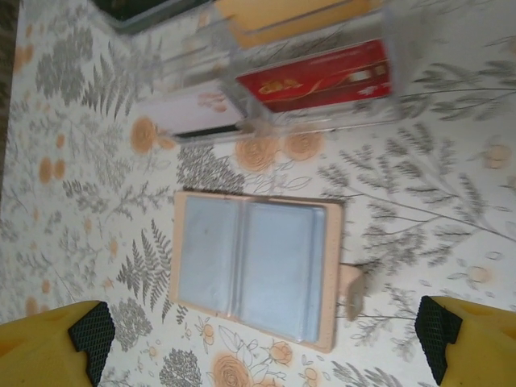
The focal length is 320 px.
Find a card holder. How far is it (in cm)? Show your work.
Location: (254, 271)
Edge pixels: (250, 326), (260, 198)
Size in pixels = √((260 - 250)² + (326 - 198)²) = 128 px
Actual size ≈ 10.2 cm
Depth = focal length × actual size / size in pixels = 320 × 10.2 / 128 = 25.5 cm
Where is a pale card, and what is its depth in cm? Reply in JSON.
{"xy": [201, 112], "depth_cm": 24.4}
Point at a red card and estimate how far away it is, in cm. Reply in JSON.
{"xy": [314, 76], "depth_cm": 19.2}
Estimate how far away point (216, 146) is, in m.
0.282
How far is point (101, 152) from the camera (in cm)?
37.6
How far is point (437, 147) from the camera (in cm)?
19.0
